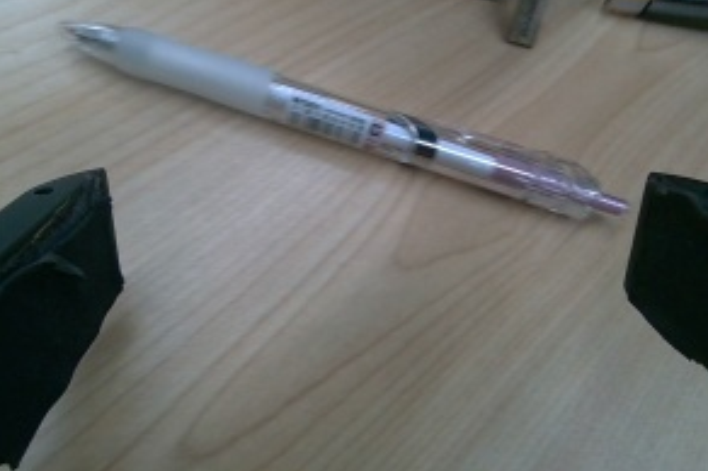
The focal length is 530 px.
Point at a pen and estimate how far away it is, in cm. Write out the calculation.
Pixel: (338, 117)
Edges: (63, 26), (627, 208)
Apparent span = √((627 − 63)² + (208 − 26)²) = 593 px
Actual span ≈ 15.0 cm
Distance from the camera = focal length × actual span ÷ apparent span = 530 × 15.0 ÷ 593 = 13.4 cm
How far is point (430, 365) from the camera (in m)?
0.112
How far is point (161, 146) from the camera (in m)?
0.125
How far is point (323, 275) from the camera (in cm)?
11.7
